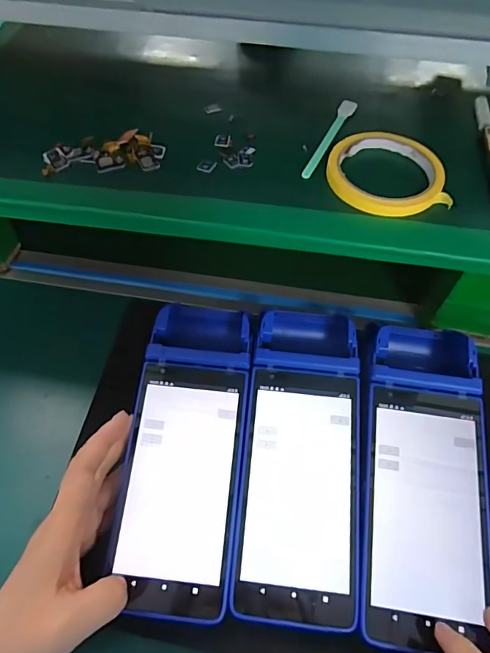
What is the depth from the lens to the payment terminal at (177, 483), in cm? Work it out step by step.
Edge pixels: (194, 307), (163, 620)
Actual size parallel to the image plane ≈ 23.0 cm
Size in pixels = √((194 - 163)² + (620 - 307)²) = 315 px
Focal length ≈ 440 px
Depth = focal length × actual size / size in pixels = 440 × 23.0 / 315 = 32.1 cm
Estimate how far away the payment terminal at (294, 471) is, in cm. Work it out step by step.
Edge pixels: (313, 314), (292, 628)
Actual size parallel to the image plane ≈ 22.8 cm
Size in pixels = √((313 - 292)² + (628 - 314)²) = 315 px
Depth = focal length × actual size / size in pixels = 440 × 22.8 / 315 = 31.8 cm
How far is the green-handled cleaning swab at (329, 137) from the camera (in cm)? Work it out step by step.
Edge pixels: (352, 101), (300, 177)
Actual size parallel to the image plane ≈ 8.2 cm
Size in pixels = √((352 - 300)² + (177 - 101)²) = 92 px
Depth = focal length × actual size / size in pixels = 440 × 8.2 / 92 = 39.2 cm
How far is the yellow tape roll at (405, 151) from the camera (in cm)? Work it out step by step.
Edge pixels: (325, 174), (445, 174)
Actual size parallel to the image plane ≈ 9.8 cm
Size in pixels = 445 - 325 = 120 px
Depth = focal length × actual size / size in pixels = 440 × 9.8 / 120 = 35.9 cm
